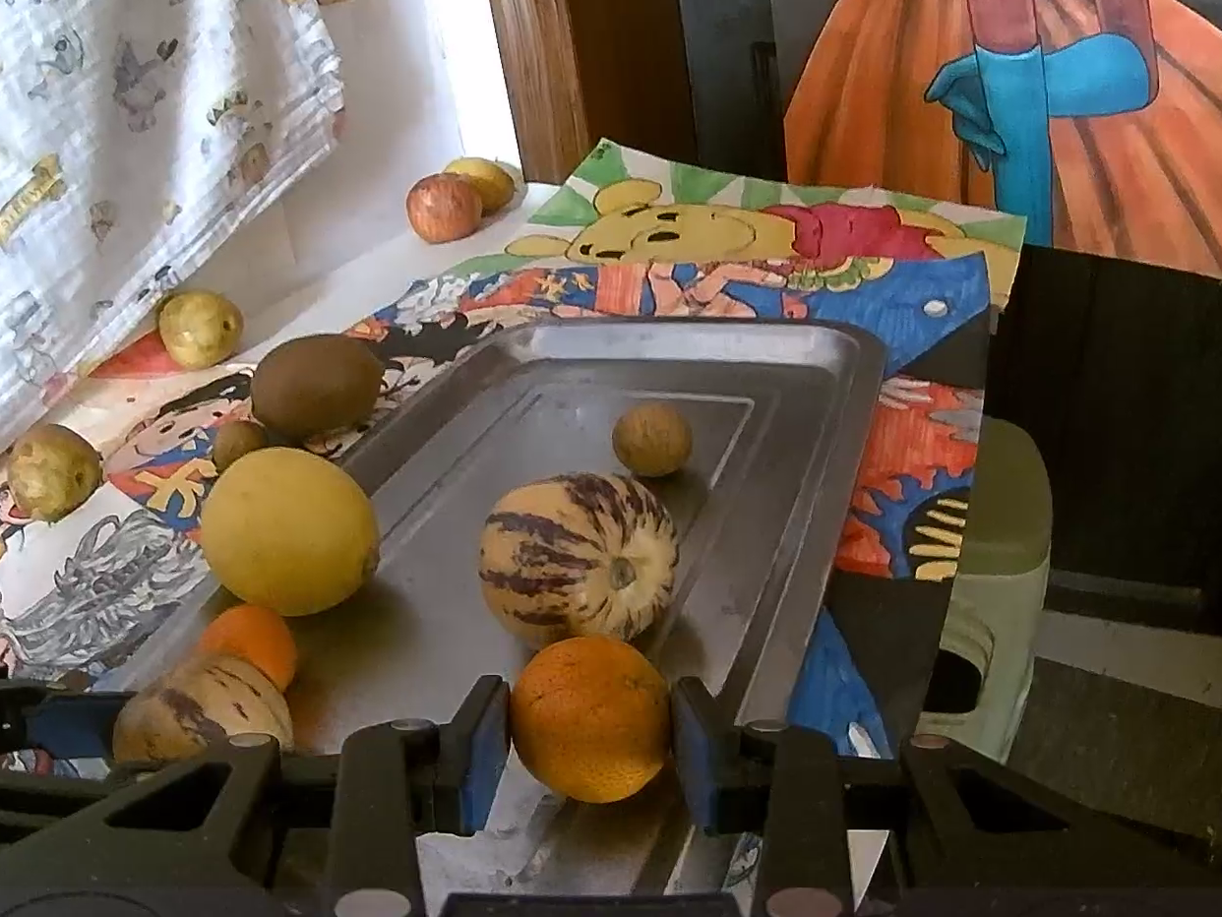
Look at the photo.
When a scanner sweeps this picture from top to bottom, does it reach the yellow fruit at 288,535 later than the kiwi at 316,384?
Yes.
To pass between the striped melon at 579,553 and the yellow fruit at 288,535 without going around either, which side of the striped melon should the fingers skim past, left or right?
Left.
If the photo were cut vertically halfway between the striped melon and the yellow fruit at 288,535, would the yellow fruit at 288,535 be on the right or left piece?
Left.
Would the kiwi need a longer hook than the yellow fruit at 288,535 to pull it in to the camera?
Yes.
